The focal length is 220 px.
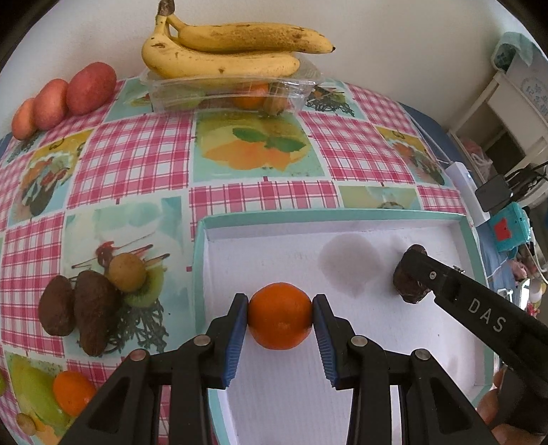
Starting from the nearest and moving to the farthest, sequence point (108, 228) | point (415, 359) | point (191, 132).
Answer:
1. point (415, 359)
2. point (108, 228)
3. point (191, 132)

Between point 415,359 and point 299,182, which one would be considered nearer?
point 415,359

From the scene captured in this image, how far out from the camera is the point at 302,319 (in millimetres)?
106

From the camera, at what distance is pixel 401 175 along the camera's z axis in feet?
0.73

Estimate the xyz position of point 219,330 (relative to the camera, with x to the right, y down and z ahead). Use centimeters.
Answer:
(-2.3, 4.5, 8.2)

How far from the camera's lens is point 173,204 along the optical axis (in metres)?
0.15

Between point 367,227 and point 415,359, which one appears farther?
point 367,227

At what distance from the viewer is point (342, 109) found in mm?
280

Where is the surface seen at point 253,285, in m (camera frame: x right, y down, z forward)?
(-0.014, 0.042, 0.140)

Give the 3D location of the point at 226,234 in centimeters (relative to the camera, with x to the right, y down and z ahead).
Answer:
(-3.2, 0.8, 14.4)

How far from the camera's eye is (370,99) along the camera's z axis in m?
0.32

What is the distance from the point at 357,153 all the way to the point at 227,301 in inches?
7.88

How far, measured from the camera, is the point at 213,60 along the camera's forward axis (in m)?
0.16

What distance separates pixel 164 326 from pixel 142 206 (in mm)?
92

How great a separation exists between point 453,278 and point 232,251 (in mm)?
147

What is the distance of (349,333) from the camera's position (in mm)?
78

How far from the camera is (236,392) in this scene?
105 mm

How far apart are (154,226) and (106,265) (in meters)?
0.05

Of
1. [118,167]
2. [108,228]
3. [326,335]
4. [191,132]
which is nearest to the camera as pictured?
[326,335]

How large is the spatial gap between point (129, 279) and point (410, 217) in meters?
0.23

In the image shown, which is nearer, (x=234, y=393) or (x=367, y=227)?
(x=234, y=393)

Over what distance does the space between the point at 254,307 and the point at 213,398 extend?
0.06m

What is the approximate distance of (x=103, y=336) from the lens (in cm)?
9.2
